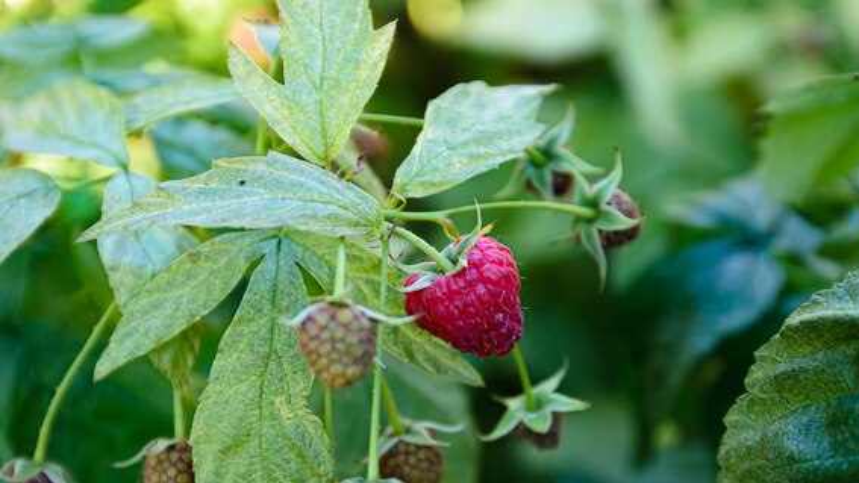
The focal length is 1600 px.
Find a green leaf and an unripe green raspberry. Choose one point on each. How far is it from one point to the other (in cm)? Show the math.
Green leaf: pixel (261, 426), depth: about 26.6 cm
Unripe green raspberry: pixel (337, 342), depth: about 24.6 cm
Gap across the image: about 2.0 cm
Depth gap = 26.6 - 24.6 = 2.0 cm
Distance = sqrt(gap across the image^2 + depth gap^2) = sqrt(2.0^2 + 2.0^2) = 2.8 cm
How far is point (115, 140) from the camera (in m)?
0.301
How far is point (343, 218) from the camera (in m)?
0.258
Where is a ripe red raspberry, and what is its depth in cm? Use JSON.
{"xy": [473, 303], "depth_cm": 26.5}
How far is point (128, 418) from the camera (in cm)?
33.4
